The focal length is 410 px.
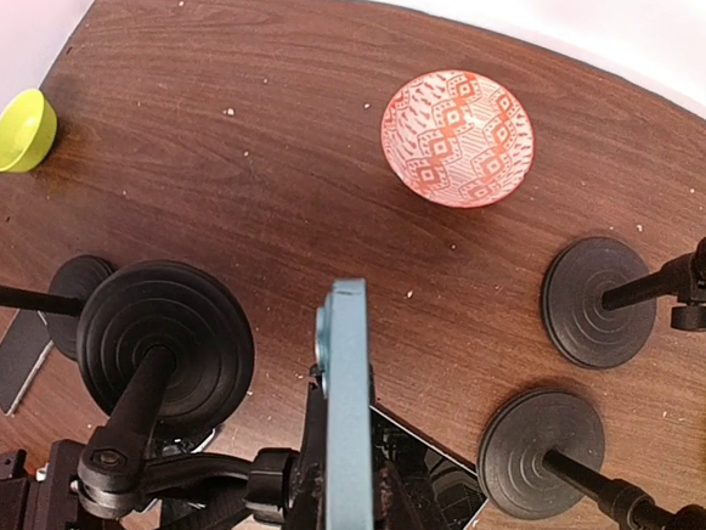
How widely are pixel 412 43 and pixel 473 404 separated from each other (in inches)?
13.62

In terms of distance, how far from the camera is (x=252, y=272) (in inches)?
13.93

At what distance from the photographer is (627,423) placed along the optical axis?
0.29m

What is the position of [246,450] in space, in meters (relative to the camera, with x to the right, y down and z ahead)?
(-0.092, 0.162, 0.327)

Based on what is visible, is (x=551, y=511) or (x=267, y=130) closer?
(x=551, y=511)

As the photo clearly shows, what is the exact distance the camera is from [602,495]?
0.577ft

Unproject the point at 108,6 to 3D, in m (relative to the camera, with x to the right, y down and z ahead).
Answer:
(-0.365, -0.387, 0.458)

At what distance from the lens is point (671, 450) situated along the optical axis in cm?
27.6

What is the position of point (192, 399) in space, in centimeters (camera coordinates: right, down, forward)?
(-8.4, 7.1, 19.8)

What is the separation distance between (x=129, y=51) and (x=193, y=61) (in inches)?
4.60

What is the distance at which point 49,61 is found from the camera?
0.49m

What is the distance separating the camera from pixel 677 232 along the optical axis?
1.016 feet

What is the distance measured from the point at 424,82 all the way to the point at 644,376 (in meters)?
0.32

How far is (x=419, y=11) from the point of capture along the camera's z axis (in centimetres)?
38.3

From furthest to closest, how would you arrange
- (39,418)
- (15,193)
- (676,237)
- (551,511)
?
(15,193)
(39,418)
(676,237)
(551,511)

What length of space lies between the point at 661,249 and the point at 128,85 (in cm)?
60.4

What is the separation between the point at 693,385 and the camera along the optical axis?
283 millimetres

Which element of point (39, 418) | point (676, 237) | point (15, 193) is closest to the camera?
point (676, 237)

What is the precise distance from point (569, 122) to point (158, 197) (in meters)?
0.41

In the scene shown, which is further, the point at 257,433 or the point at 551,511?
the point at 257,433

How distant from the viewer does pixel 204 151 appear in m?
0.38

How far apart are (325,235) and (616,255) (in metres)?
0.25

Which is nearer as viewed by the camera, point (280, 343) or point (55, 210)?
point (280, 343)
